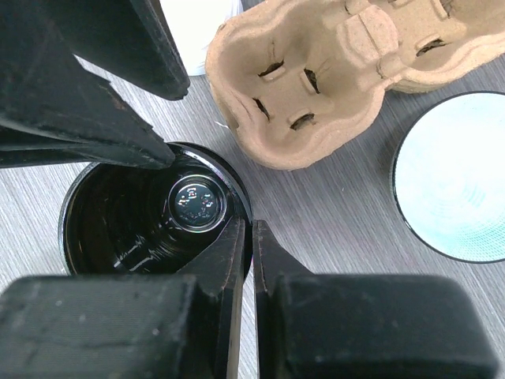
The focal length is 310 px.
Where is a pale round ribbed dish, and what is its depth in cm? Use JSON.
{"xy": [447, 178], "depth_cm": 24.4}
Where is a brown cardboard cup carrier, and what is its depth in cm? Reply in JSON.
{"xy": [302, 70], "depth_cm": 23.8}
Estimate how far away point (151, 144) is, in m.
0.104
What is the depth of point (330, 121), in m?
0.203
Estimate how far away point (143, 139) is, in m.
0.098
